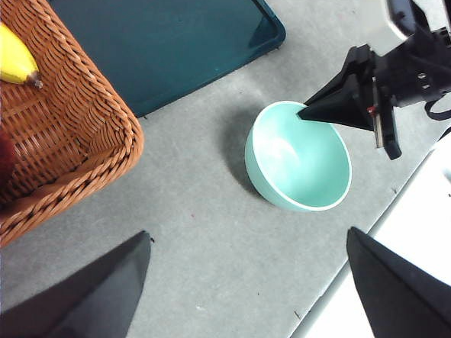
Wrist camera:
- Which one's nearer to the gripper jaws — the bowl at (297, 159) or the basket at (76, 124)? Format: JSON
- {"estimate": "basket"}
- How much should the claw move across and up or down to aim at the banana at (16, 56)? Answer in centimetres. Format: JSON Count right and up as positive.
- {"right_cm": -18.3, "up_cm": 4.9}
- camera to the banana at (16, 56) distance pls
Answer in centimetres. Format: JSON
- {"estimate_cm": 27.0}
